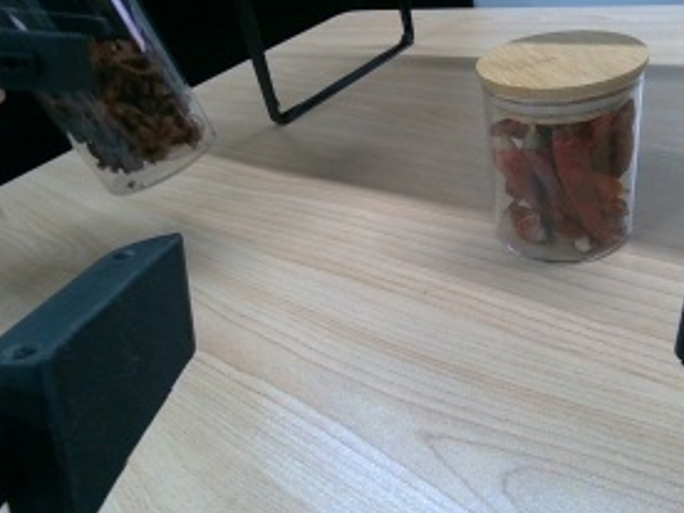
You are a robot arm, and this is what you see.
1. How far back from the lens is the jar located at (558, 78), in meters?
0.167 m
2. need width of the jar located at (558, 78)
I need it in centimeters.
4.8 cm
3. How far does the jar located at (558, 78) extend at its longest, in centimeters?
8.3 cm
